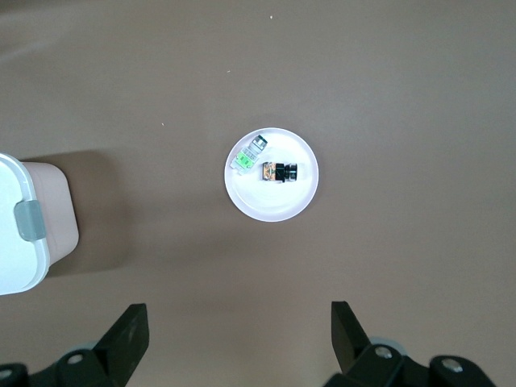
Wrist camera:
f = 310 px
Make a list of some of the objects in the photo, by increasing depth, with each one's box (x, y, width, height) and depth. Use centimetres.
1. white plastic container: [0, 153, 79, 142]; 50.2 cm
2. small glass bottle: [231, 135, 37, 40]; 59.7 cm
3. white plate: [224, 127, 94, 95]; 63.0 cm

